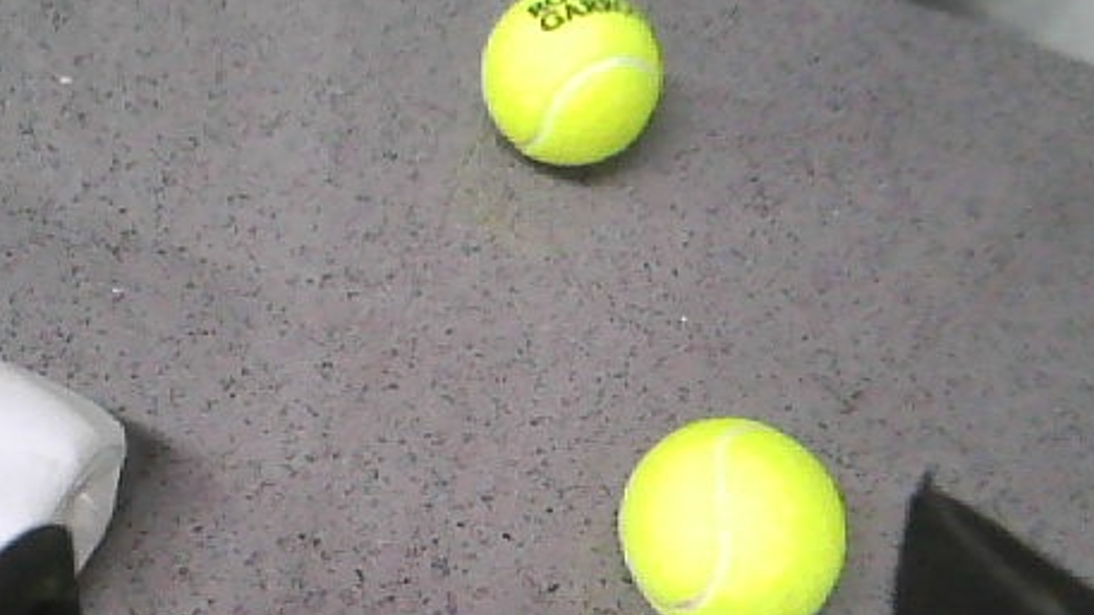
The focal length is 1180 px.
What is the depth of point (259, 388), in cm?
39.9
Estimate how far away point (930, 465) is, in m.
0.425
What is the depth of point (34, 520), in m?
0.300
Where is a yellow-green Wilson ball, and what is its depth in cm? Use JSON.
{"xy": [728, 506], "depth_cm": 33.7}
